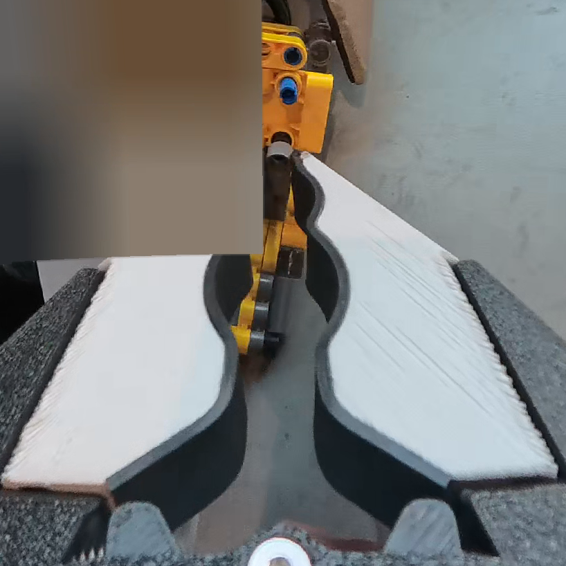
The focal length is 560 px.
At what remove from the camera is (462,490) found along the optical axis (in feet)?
0.22

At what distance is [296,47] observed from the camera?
14.5cm

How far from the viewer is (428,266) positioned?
9.7 cm

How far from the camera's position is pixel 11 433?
0.233 feet

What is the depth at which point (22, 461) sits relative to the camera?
2.69 inches

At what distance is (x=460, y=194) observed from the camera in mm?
166

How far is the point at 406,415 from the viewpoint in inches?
2.89

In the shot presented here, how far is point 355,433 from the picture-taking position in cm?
7.2
